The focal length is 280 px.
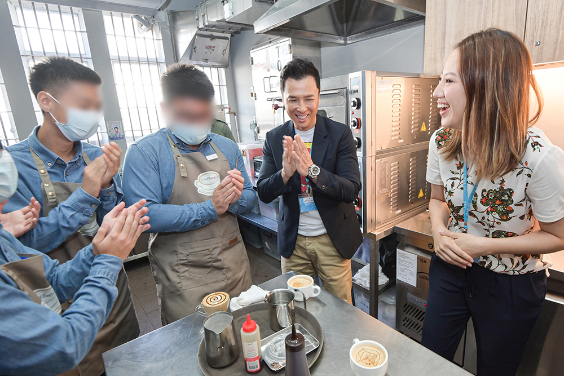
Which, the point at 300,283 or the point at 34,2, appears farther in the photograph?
the point at 34,2

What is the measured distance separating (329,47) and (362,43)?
1.43ft

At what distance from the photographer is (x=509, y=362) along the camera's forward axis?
1.16m

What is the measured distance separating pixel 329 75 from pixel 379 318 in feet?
8.88

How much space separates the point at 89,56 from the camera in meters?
4.09

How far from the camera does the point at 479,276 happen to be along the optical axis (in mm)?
1180

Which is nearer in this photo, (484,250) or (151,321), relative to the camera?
(484,250)

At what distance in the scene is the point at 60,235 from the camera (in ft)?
4.00

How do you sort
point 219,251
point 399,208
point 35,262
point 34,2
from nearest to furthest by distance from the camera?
1. point 35,262
2. point 219,251
3. point 399,208
4. point 34,2

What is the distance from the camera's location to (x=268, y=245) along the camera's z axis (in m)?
3.87

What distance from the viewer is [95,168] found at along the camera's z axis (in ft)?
4.17

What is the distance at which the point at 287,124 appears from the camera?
1.76 meters

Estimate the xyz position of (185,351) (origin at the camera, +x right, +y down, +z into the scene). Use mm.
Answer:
(-338, 572, 975)

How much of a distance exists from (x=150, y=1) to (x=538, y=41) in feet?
13.0

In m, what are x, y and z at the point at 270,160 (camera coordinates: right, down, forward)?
(-0.07, -0.17, 1.73)

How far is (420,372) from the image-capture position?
0.82 meters

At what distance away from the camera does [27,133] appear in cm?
376

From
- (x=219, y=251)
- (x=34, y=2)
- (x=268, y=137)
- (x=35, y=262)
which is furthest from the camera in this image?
(x=34, y=2)

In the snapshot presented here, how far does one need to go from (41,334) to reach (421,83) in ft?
8.03

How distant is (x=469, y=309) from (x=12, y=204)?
78.3 inches

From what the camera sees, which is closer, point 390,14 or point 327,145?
point 327,145

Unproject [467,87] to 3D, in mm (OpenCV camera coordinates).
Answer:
(727, -393, 1091)

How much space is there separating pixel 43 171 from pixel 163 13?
3984 millimetres
